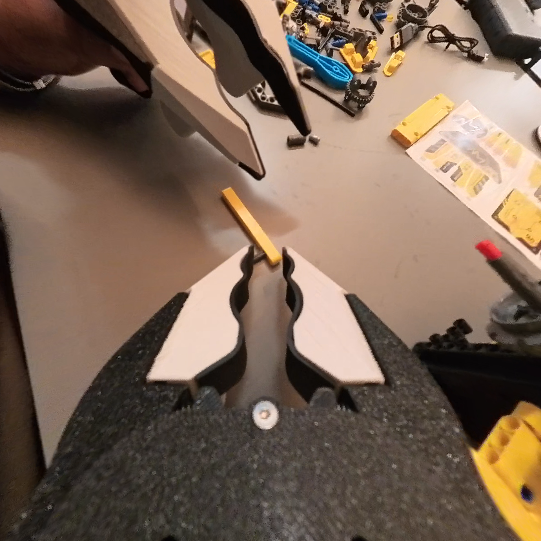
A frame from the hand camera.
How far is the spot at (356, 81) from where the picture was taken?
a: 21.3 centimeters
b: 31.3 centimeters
a
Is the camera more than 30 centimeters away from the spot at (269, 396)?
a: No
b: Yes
a
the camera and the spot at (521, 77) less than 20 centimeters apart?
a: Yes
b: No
b
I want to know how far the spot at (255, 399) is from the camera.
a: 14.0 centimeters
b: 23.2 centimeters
a
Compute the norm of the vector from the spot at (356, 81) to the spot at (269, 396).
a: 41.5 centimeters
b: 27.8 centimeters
b
